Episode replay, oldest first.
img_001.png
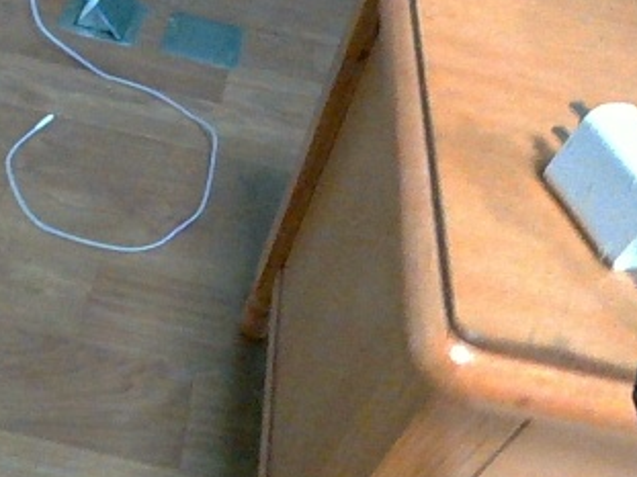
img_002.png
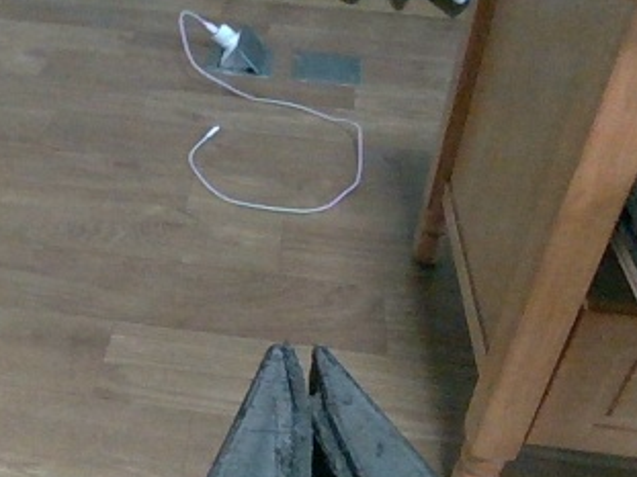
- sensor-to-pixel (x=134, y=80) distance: 135 cm
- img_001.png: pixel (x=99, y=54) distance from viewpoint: 114 cm
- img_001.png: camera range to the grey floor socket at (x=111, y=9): 119 cm
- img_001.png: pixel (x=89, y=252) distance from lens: 89 cm
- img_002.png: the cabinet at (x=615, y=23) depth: 48 cm
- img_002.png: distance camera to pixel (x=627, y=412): 65 cm
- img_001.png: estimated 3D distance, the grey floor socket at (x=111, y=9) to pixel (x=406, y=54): 93 cm
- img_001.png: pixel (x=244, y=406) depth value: 82 cm
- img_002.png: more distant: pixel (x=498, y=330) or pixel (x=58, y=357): Pixel (x=58, y=357)
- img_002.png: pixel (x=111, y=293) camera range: 93 cm
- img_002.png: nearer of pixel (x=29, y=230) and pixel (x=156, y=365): Pixel (x=156, y=365)
